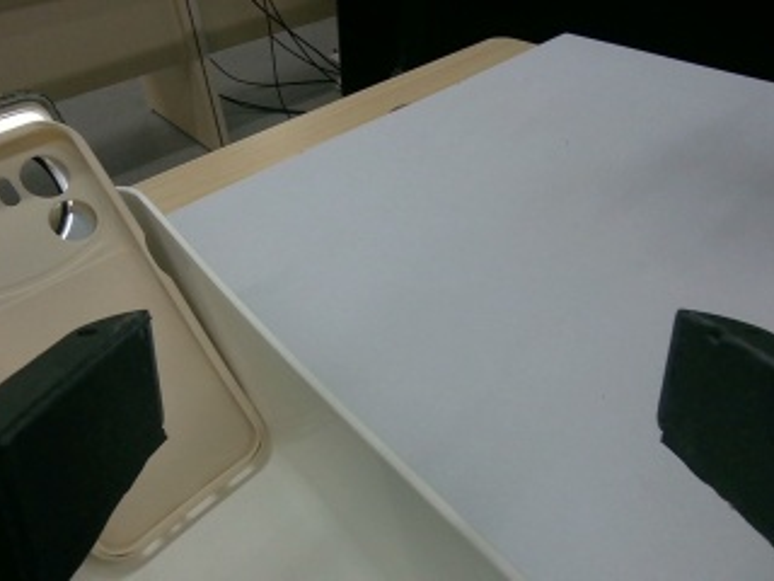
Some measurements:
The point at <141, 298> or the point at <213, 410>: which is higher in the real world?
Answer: point at <141, 298>
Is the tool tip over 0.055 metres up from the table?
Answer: yes
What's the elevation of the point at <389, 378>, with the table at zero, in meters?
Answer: 0.000
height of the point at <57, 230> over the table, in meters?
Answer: 0.089
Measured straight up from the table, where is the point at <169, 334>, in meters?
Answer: 0.052
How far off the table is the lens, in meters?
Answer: 0.219
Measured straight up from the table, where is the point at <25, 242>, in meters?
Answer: 0.096
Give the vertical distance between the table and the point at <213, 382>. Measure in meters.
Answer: 0.032
